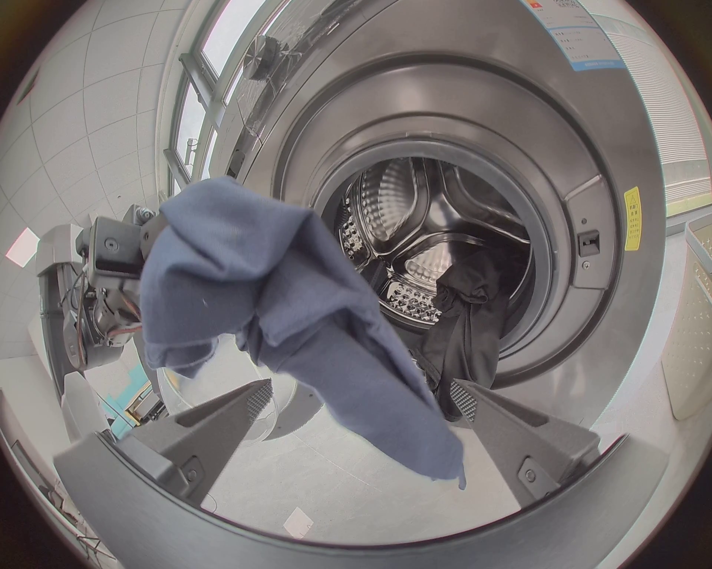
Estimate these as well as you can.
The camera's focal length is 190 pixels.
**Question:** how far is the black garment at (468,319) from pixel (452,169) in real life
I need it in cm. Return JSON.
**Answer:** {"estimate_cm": 31.2}

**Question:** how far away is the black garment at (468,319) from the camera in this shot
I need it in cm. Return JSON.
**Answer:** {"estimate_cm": 27.1}

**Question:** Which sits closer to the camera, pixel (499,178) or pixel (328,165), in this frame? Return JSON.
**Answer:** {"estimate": "pixel (499,178)"}

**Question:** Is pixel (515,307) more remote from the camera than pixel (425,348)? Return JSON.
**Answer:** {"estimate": false}

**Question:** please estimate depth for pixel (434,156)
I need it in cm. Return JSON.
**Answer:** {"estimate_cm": 13.5}

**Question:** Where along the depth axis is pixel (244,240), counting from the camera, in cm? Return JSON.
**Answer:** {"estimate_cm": 7.2}

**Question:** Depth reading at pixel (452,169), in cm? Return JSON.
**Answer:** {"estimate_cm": 34.7}

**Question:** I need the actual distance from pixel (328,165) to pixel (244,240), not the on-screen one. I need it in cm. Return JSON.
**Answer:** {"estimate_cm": 17.1}

